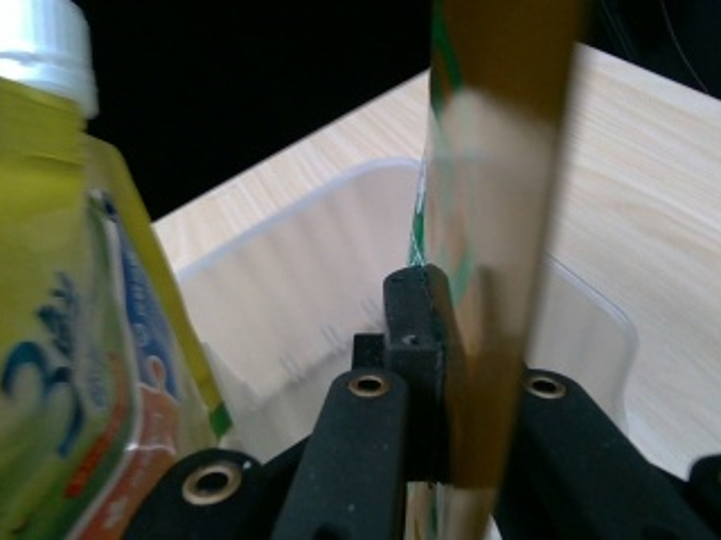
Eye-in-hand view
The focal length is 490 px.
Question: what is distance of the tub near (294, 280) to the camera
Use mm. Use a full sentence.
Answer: The tub near (294, 280) is at a depth of 224 millimetres.

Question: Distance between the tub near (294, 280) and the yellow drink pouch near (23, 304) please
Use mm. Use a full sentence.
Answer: The distance separating the tub near (294, 280) and the yellow drink pouch near (23, 304) is roughly 142 millimetres.

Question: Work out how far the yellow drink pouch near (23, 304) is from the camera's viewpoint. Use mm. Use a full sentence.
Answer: The range from the camera to the yellow drink pouch near (23, 304) is 84 millimetres.

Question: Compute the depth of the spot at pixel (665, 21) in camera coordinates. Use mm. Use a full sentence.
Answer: The spot at pixel (665, 21) sits 1068 millimetres from the camera.

